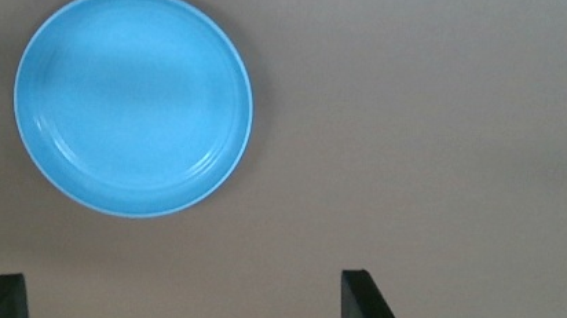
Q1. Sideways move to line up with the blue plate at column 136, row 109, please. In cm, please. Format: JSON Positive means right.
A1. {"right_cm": -5.8}

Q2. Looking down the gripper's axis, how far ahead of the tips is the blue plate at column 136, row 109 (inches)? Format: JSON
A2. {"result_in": 11.8}

